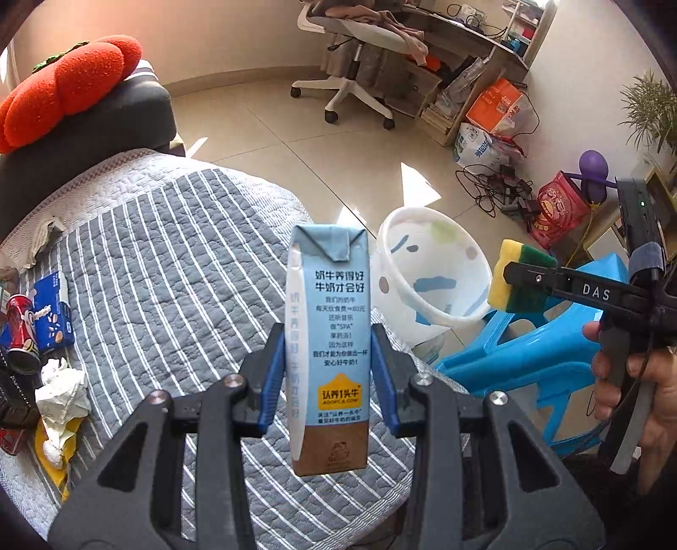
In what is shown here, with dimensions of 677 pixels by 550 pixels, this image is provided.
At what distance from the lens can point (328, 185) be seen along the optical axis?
81.9cm

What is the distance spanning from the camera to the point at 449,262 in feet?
1.33

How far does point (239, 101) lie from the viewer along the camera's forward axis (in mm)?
1048

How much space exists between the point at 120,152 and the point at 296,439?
0.53m

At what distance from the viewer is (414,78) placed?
55.25 inches

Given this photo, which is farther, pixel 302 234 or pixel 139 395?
pixel 139 395

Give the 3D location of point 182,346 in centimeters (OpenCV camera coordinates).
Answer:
(-14.6, 8.1, 22.7)

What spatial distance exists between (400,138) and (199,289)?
3.984 ft

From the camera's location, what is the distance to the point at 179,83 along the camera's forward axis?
3.254ft

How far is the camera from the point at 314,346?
0.10 m

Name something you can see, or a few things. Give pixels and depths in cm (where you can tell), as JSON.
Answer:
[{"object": "red can", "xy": [19, 330]}, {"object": "office chair", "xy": [356, 64], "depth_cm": 102.3}, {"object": "yellow wrapper", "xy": [68, 446]}, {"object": "upright light-blue milk carton", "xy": [328, 322], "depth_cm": 10.5}, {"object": "bin", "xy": [427, 271], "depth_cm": 44.7}, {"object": "blue packet", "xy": [53, 315]}]

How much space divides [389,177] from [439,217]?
0.61 m

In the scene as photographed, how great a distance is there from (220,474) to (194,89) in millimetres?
1629

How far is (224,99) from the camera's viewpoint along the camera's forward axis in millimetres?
1044

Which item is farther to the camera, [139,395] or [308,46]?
[308,46]

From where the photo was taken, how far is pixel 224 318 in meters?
0.26

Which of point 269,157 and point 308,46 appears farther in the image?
point 308,46

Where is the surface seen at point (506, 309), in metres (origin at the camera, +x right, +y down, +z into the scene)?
(0.150, 0.036, 0.178)
